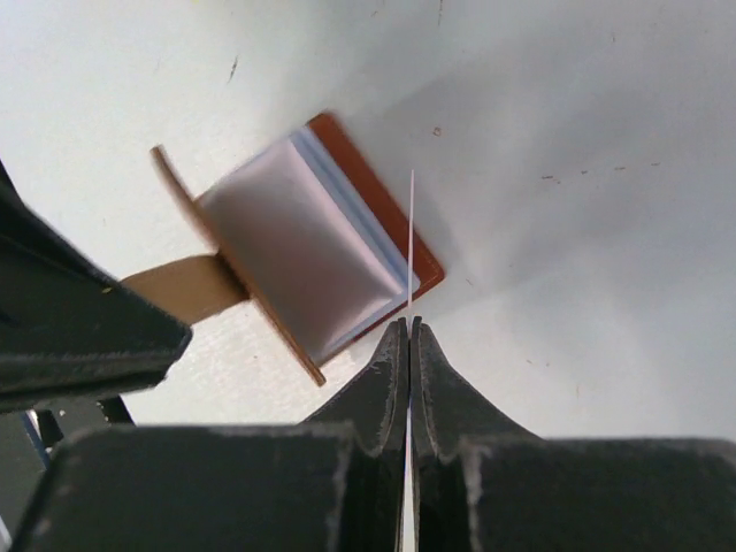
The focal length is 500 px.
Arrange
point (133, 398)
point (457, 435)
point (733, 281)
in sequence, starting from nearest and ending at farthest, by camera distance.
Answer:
point (457, 435)
point (733, 281)
point (133, 398)

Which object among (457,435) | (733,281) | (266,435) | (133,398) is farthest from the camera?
(133,398)

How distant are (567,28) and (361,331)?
6.60 inches

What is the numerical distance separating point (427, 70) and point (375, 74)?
1.02 inches

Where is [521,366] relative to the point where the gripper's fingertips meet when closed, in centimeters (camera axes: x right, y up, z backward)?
(6.2, -2.7, -8.7)

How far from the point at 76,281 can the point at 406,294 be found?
0.14m

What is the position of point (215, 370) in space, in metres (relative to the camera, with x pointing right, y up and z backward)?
(-0.087, -0.055, -0.296)

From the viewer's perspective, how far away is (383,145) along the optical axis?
24.6 cm

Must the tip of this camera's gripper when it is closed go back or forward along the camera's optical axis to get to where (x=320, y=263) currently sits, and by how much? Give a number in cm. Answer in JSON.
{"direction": "forward", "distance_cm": 8.1}

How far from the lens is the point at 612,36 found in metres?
0.21

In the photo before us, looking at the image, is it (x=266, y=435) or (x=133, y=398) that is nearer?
(x=266, y=435)

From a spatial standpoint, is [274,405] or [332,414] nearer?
[332,414]

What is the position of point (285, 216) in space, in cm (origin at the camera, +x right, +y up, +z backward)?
(-3.7, 2.7, -23.2)

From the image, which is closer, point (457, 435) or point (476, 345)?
point (457, 435)

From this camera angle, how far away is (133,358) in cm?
12.5

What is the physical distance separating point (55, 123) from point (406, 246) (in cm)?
23.0

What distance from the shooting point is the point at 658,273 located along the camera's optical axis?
0.21 metres

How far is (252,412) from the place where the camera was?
0.954 ft

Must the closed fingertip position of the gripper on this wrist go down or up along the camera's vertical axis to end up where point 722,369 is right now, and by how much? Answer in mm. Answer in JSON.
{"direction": "down", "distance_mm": 25}

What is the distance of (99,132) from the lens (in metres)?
0.30

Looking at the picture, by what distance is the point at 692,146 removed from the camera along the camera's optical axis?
20.0cm

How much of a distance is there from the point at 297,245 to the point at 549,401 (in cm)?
14.1

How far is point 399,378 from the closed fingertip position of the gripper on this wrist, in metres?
0.05

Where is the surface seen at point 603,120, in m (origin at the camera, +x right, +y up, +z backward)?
(0.105, 0.070, -0.211)

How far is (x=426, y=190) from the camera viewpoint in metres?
0.24

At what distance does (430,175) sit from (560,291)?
3.28 inches

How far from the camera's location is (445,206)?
0.24 m
